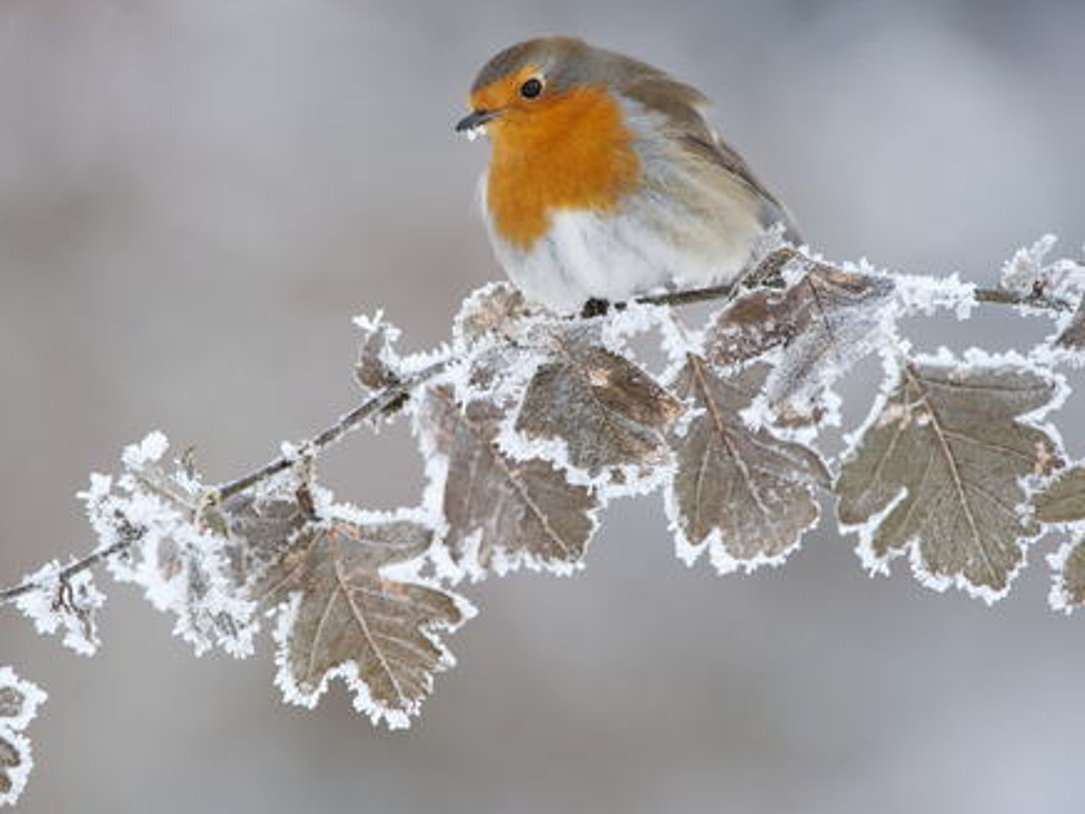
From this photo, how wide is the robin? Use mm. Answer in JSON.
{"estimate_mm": 73}
